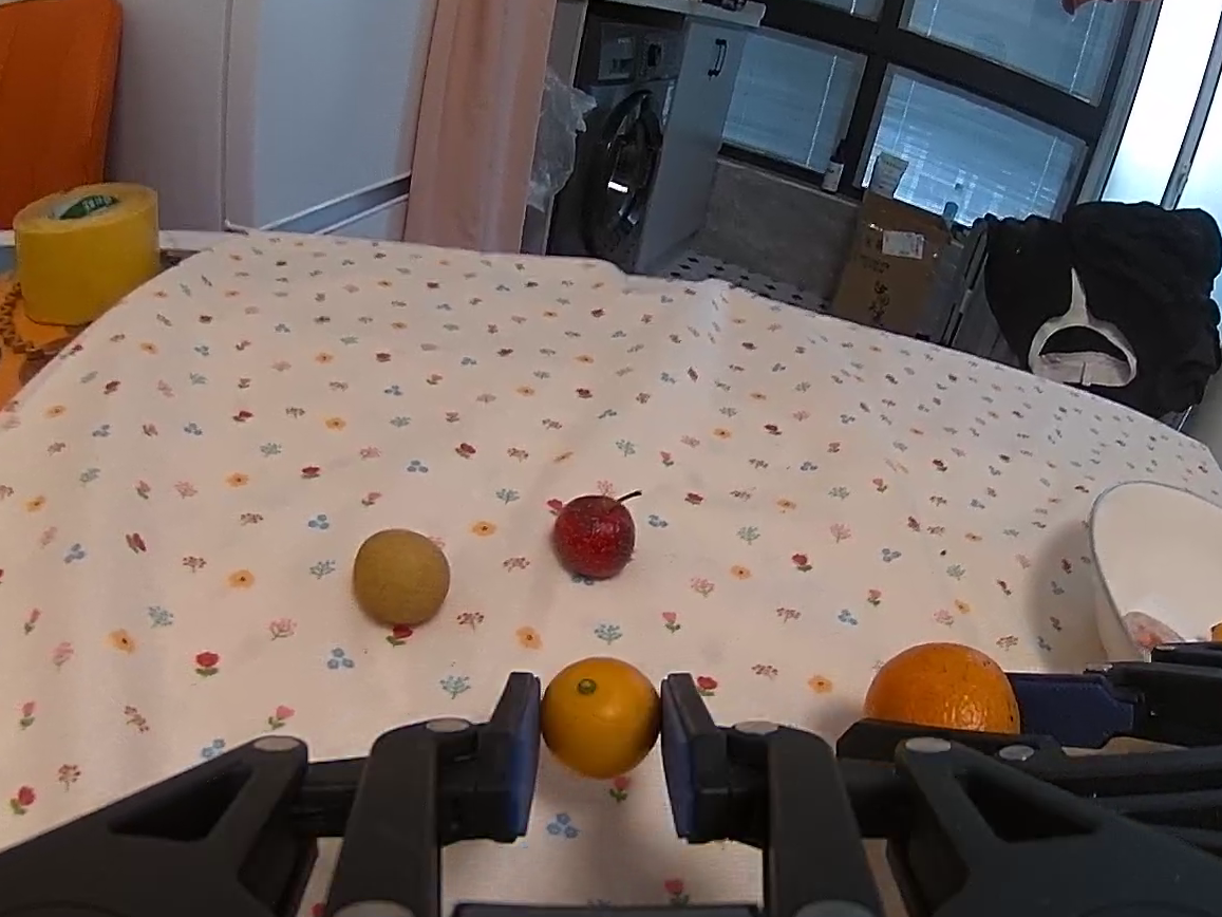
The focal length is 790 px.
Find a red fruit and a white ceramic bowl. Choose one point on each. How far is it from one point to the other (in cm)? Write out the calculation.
Red fruit: pixel (591, 527), depth ≈ 23.8 cm
White ceramic bowl: pixel (1172, 556), depth ≈ 29.0 cm
Difference across the image ≈ 26.3 cm
Depth difference = 29.0 - 23.8 = 5.2 cm
Distance = sqrt(difference across the image^2 + depth difference^2) = sqrt(26.3^2 + 5.2^2) = 26.8 cm
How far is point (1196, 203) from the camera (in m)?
1.319
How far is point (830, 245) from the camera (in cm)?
253.0
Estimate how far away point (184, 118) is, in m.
0.729
